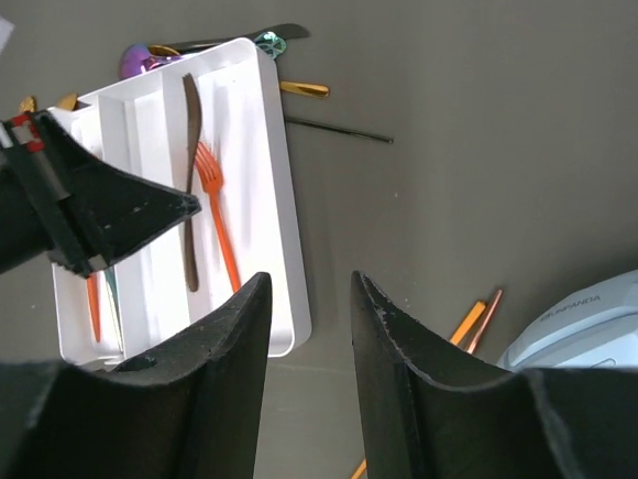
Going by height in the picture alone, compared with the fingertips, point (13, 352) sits lower.
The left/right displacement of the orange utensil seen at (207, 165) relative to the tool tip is 0.10 m left.
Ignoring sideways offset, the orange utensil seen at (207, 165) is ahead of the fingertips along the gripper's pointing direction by 0.22 m.
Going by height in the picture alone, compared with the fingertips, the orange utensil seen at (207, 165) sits higher.
